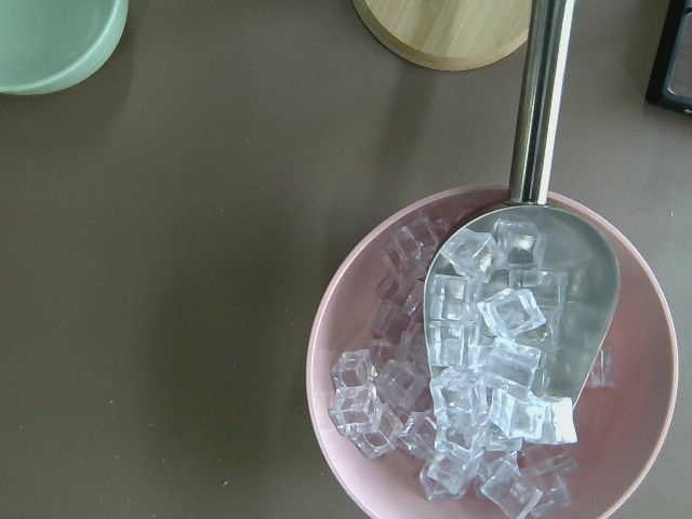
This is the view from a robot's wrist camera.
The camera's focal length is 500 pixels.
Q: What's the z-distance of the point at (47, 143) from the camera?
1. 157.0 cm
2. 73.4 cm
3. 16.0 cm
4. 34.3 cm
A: 4
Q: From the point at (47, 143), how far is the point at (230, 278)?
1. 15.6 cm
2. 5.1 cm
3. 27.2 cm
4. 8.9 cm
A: 1
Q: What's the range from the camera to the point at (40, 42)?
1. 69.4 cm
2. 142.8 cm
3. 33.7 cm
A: 3
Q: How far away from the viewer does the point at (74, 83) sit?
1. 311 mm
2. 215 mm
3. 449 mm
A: 1
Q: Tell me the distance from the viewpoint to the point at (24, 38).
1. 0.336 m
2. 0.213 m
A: 1
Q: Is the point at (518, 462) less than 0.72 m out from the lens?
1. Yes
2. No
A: 1
